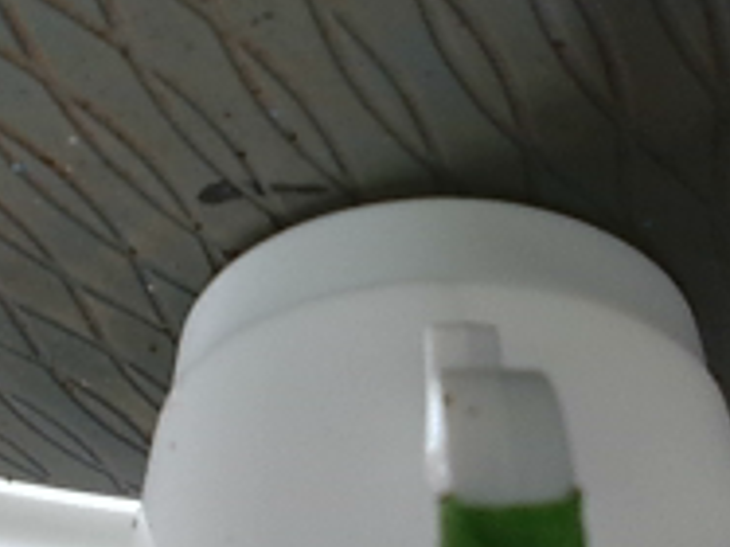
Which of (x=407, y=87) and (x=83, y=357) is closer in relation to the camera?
(x=407, y=87)

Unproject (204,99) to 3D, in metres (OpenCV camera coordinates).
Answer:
(-0.016, -0.017, 0.118)

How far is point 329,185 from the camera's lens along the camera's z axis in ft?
0.419

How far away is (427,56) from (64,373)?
7.8 centimetres

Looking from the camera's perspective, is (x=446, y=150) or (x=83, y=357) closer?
(x=446, y=150)

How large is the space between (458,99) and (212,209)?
33 mm

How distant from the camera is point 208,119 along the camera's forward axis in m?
0.121

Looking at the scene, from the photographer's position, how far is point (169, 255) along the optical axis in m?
0.140

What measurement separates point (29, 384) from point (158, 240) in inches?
1.61

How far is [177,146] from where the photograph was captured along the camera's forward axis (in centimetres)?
12.4

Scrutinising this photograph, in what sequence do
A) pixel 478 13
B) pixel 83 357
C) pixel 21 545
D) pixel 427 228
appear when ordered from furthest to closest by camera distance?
pixel 21 545 > pixel 83 357 > pixel 427 228 > pixel 478 13

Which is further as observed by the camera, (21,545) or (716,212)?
(21,545)

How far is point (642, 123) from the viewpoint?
11.5 centimetres

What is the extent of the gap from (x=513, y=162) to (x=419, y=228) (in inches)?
0.49

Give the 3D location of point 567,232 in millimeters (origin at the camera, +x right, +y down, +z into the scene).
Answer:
(22, -4, 128)

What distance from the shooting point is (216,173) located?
5.02 inches

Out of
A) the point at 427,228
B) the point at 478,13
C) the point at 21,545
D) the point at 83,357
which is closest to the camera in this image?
the point at 478,13

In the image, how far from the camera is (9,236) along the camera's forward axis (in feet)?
0.458

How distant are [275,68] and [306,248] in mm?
24

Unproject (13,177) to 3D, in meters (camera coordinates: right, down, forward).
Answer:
(-0.038, -0.010, 0.131)

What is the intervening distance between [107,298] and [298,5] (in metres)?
0.056

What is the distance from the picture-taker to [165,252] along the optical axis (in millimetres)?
140

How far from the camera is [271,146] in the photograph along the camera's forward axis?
123 mm
